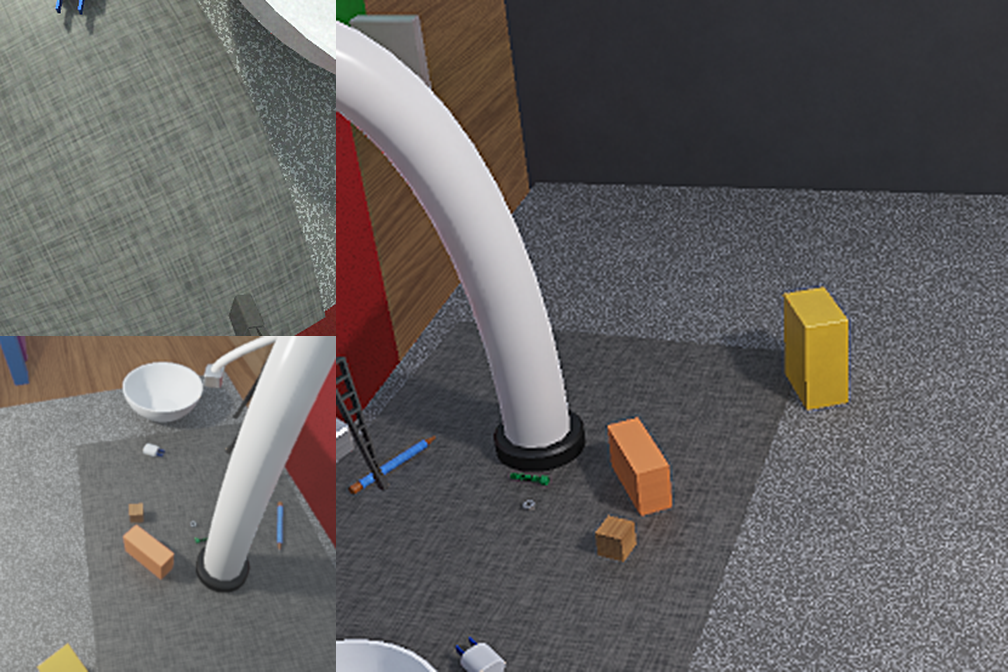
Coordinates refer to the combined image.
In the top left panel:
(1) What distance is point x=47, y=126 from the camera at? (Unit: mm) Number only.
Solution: 169
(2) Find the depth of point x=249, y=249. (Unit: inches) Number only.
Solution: 7.2
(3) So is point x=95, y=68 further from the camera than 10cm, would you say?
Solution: Yes.
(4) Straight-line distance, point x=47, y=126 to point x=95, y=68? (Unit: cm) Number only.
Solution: 4.1
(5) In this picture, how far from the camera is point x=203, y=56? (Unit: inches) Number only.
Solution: 7.0
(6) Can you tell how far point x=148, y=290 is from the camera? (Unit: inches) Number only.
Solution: 7.0
